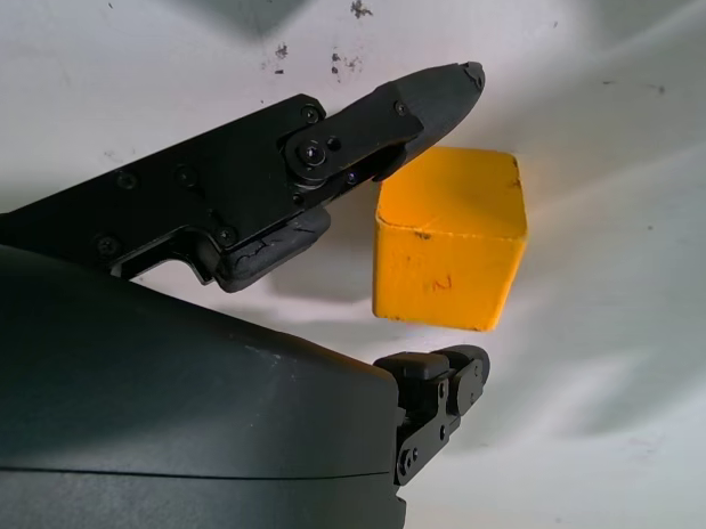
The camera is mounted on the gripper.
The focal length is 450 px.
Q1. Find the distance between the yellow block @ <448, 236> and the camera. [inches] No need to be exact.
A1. Approximately 5 in.

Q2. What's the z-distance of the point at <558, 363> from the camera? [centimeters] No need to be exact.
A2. Approximately 25 cm.

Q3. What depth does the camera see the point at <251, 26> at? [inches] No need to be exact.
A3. Approximately 6 in.

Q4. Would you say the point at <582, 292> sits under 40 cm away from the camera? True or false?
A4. True.

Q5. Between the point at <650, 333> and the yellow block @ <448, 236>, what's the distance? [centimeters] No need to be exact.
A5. Approximately 15 cm.

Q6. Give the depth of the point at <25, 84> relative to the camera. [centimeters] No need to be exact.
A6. Approximately 18 cm.

